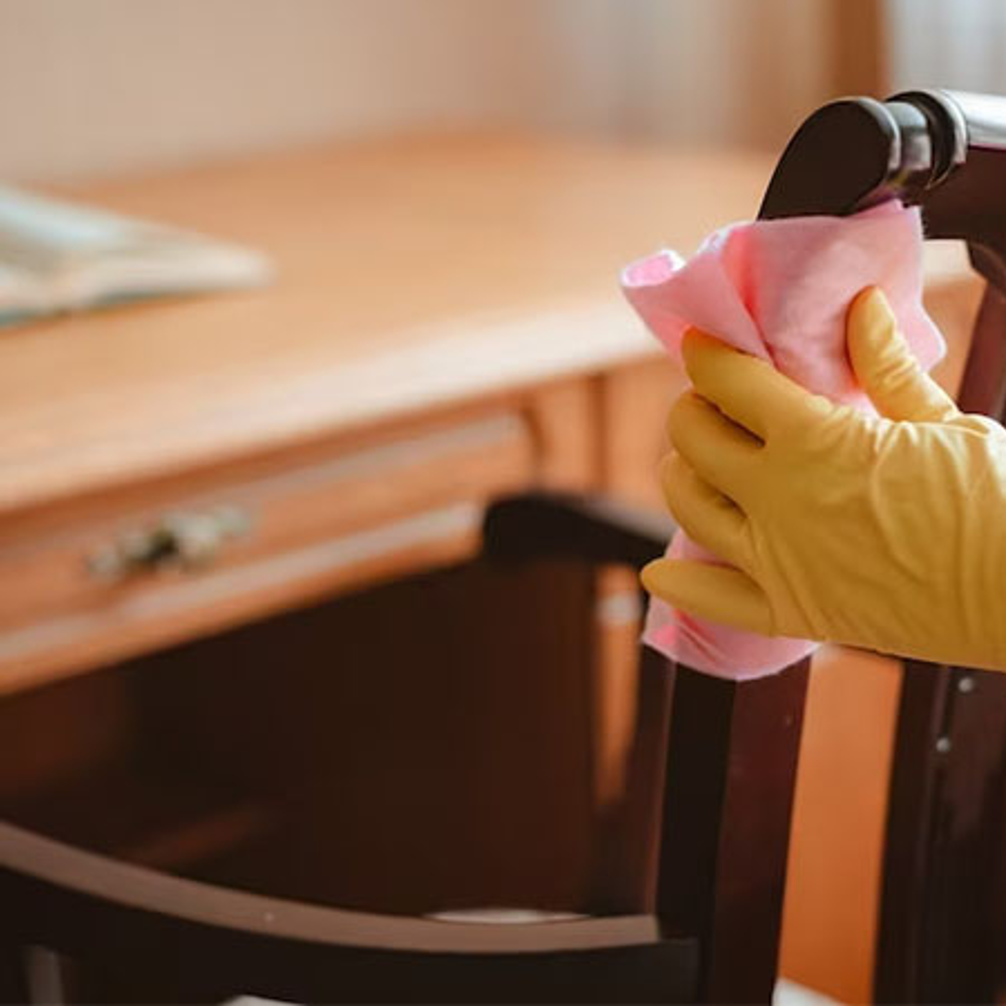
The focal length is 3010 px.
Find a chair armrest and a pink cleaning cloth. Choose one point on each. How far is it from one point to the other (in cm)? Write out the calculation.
Chair armrest: at (573, 528), depth ≈ 194.6 cm
Pink cleaning cloth: at (788, 331), depth ≈ 123.7 cm
Offset across the image ≈ 13.1 cm
Depth offset = 194.6 − 123.7 = 70.9 cm
Total distance = √(offset across the image² + depth offset²) = √(13.1² + 70.9²) = 72.1 cm
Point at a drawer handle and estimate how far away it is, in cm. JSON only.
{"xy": [171, 542], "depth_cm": 189.1}
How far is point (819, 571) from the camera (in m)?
1.23
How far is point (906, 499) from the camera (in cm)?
120.7
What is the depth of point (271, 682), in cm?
268.4
